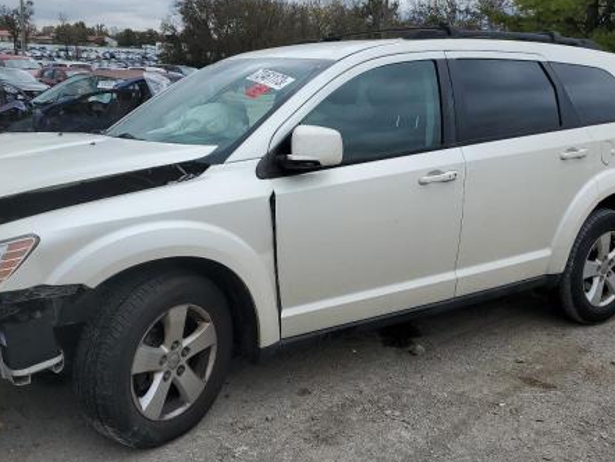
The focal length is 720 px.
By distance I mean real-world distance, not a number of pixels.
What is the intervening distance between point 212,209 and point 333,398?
4.11 ft

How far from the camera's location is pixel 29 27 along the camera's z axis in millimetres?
77693

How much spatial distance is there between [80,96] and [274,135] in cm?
702

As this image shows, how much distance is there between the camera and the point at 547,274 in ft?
14.7

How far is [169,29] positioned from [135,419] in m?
44.6

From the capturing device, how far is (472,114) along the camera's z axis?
4.01 m

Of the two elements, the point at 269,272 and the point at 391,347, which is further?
the point at 391,347

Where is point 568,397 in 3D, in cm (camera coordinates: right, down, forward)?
(135, 86, 380)

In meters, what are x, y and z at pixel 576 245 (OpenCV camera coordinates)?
(1.67, 0.09, 4.55)

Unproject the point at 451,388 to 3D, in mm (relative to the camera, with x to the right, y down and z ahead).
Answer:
(763, 838, 3860)

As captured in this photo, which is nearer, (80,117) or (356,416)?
(356,416)

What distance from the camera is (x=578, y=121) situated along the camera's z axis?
14.8ft

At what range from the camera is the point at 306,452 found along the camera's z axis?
319cm

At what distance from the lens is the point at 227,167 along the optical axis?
3.23 meters

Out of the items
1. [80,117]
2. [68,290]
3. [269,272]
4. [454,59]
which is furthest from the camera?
[80,117]

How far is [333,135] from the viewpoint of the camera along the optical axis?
3.19 m

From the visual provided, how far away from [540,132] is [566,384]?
1.45 metres

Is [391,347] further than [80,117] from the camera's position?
No

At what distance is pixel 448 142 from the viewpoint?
12.7ft

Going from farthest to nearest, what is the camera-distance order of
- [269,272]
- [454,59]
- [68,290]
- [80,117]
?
[80,117], [454,59], [269,272], [68,290]

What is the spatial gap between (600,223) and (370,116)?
1854 mm

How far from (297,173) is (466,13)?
4332 centimetres

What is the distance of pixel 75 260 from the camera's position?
2.78 m
